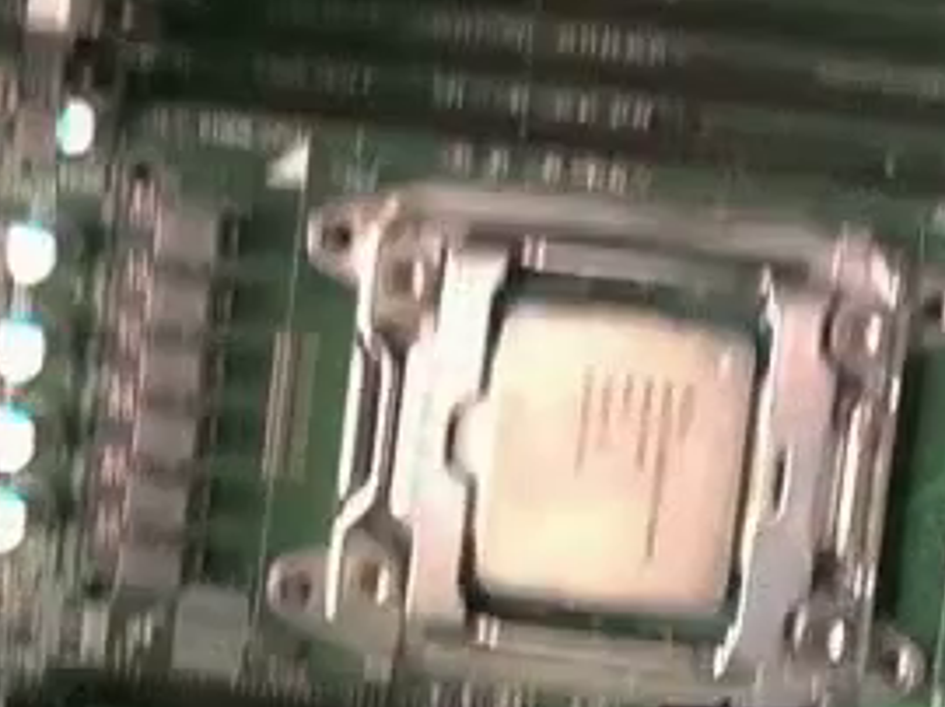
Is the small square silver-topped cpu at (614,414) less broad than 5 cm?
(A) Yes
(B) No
(A)
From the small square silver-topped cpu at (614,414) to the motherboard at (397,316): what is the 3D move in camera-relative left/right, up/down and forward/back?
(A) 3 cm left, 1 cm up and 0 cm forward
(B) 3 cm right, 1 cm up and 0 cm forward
(A)
